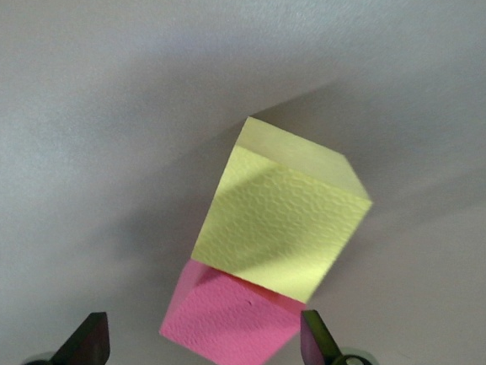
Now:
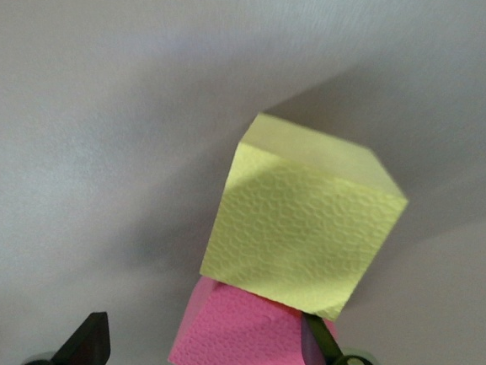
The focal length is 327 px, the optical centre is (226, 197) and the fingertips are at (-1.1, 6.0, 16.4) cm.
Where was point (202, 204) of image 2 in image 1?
[190, 195]
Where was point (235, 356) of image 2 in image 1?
[218, 332]
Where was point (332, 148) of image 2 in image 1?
[312, 153]
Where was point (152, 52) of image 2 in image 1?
[151, 52]
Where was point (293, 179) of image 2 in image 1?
[279, 179]
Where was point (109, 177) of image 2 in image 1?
[102, 166]
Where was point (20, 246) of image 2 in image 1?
[7, 228]
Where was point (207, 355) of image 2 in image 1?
[194, 330]
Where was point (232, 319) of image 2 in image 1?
[218, 302]
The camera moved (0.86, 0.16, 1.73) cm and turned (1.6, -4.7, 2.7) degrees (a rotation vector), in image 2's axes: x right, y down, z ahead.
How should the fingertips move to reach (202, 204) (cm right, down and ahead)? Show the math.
Same point in image 1: (190, 195)
Lens distortion: small
Corrected for the turn = (190, 195) rotated by (-1.6, 4.7, -2.7) degrees = (217, 205)
Parallax in x = 217 − 202 = 15 px
Pixels from centre = 217 − 226 = -9 px
Depth = (focal length × move right − pixels from centre × move ahead) ÷ parallax = (327 × 0.86 − (-9) × 1.73) ÷ 15 = (281.22 − (-15.57)) ÷ 15 = 296.79 ÷ 15 = 19.8 cm
Right of the camera = (x − centre x) × depth ÷ focal length = (202 − 226) × 19.8 ÷ 327 = -1.5 cm
Down from the camera = (y − centre y) × depth ÷ focal length = (204 − 197) × 19.8 ÷ 327 = 0.4 cm
From the fingertips = (right, down, depth) − fingertips = (-1.5, 0.4, 19.8) − (-1.1, 6.0, 16.4) = (-0.4, -5.6, 3.4) cm
Between the fingers? no
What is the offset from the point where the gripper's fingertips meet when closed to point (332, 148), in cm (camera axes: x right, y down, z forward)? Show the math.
Same point in image 1: (312, 153)
Lens distortion: small
Corrected for the turn = (312, 153) rotated by (-1.6, 4.7, -2.7) degrees = (339, 157)
Parallax in y = 157 − 148 = 9 px, too small to triangulate
Estimated depth ≈ 14.4 cm
Right of the camera = (x − centre x) × depth ÷ focal length = (332 − 226) × 14.4 ÷ 327 = 4.7 cm
Down from the camera = (y − centre y) × depth ÷ focal length = (148 − 197) × 14.4 ÷ 327 = -2.2 cm
From the fingertips = (right, down, depth) − fingertips = (4.7, -2.2, 14.4) − (-1.1, 6.0, 16.4) = (5.8, -8.2, -2.0) cm
Between the fingers? no
